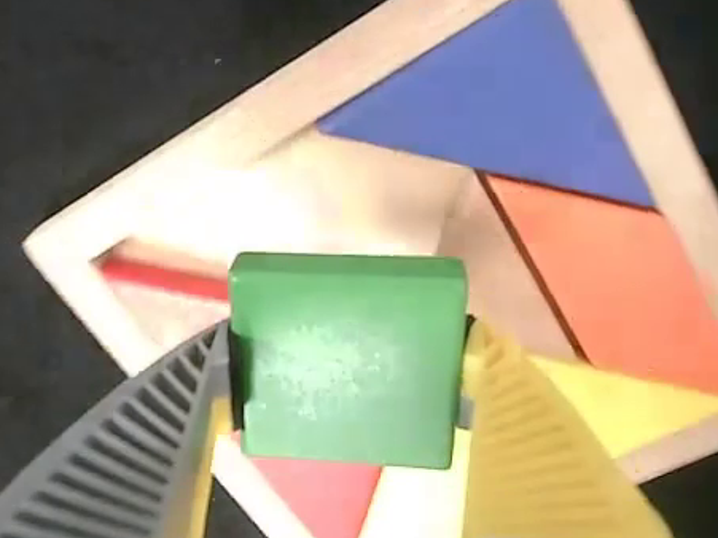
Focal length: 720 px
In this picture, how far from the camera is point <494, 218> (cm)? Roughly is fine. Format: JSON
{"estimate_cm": 15}
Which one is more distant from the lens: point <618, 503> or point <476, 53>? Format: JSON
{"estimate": "point <476, 53>"}
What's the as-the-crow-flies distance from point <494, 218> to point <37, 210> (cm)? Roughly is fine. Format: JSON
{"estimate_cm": 9}
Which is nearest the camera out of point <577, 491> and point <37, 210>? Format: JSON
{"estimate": "point <577, 491>"}
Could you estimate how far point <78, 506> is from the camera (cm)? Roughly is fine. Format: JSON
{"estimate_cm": 8}
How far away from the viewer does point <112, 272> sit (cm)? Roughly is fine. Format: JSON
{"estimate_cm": 15}
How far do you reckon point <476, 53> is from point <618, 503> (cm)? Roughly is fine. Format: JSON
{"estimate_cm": 8}
